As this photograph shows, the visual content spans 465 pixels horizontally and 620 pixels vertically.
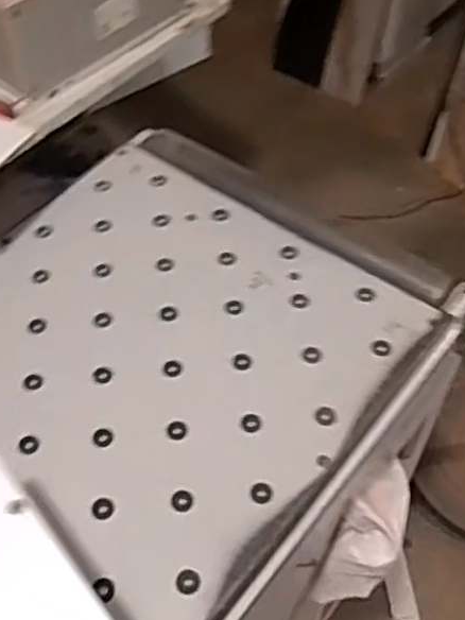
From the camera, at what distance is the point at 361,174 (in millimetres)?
1990

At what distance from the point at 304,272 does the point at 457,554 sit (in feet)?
3.370

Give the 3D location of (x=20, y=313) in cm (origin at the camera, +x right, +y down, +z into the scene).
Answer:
(-23.1, 0.4, 77.5)

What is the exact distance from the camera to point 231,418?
69.6 cm

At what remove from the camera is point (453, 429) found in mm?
1663

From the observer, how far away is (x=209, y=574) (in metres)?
0.604

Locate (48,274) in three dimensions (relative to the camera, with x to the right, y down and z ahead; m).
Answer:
(-0.210, -0.040, 0.809)

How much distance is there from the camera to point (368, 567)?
2.723 feet

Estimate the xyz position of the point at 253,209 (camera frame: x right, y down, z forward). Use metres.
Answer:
(0.024, -0.119, 0.859)

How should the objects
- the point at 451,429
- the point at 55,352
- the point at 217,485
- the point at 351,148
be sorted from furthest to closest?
1. the point at 351,148
2. the point at 451,429
3. the point at 55,352
4. the point at 217,485

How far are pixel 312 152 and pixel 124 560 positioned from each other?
5.147 feet

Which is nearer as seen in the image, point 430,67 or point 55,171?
point 55,171

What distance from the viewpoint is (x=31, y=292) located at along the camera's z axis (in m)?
0.793

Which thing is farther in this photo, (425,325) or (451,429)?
(451,429)

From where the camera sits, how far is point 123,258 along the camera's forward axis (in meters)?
0.815

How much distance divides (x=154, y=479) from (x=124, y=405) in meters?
0.085

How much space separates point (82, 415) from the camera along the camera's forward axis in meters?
0.699

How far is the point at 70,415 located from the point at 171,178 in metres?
0.337

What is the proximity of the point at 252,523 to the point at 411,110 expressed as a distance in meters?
1.931

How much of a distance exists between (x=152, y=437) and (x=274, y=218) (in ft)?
1.019

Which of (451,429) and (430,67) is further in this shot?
(430,67)

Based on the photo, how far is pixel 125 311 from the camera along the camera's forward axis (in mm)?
774

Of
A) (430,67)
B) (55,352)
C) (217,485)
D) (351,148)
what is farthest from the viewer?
(430,67)
